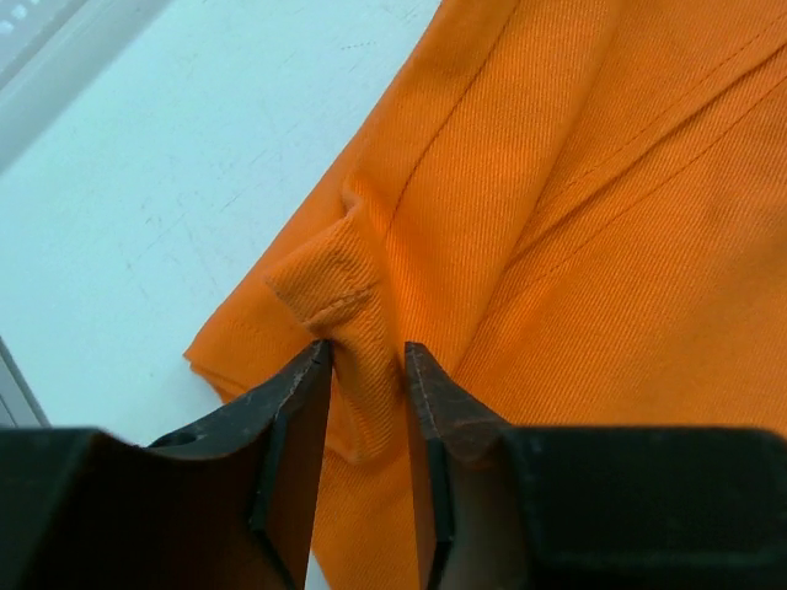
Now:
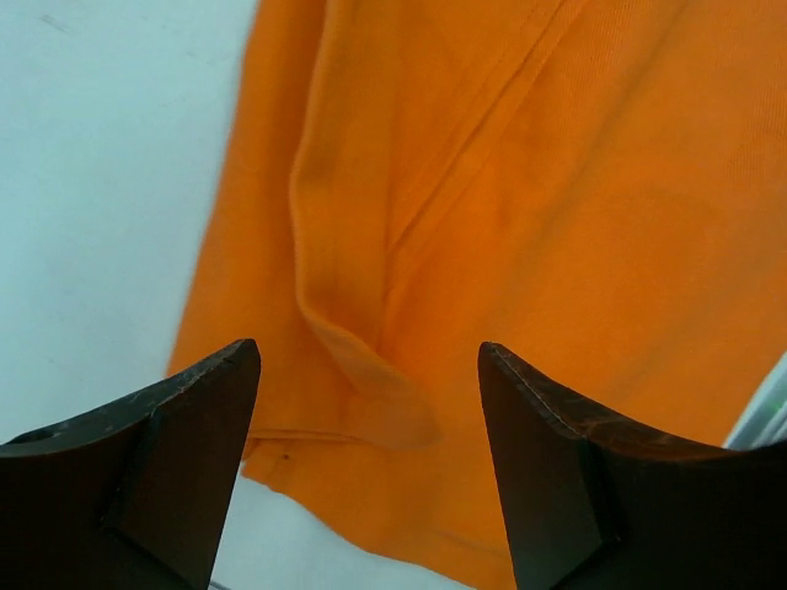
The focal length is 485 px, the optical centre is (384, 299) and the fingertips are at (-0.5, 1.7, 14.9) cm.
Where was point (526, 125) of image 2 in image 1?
[767, 119]
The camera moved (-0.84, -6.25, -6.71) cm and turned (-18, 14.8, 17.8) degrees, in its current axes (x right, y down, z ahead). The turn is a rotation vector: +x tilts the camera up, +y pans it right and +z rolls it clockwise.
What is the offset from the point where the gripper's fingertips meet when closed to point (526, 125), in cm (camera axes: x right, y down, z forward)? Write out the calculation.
Match in image 1: (767, 119)
Lens distortion: small
With the camera's turn undone = (767, 119) rotated by (18, -14.8, -17.8) degrees = (556, -141)
Disparity in y = -141 - 125 = -266 px
Pixels from centre = -141 - 299 = -440 px
Depth = (focal length × move down - pixels from centre × move ahead) / disparity = (485 × (-6.25) - (-440) × (-6.71)) / (-266) = (-3031.25 - 2952.4) / (-266) = -5983.65 / (-266) = 22.5 cm
Right of the camera = (x - centre x) × depth / focal length = (526 - 384) × 22.5 / 485 = 6.6 cm
Down from the camera = (y - centre y) × depth / focal length = (125 - 299) × 22.5 / 485 = -8.1 cm
Offset = (right, down, depth) - fingertips = (6.6, -8.1, 22.5) - (-0.5, 1.7, 14.9) = (7.1, -9.8, 7.6) cm
Between the fingers? no
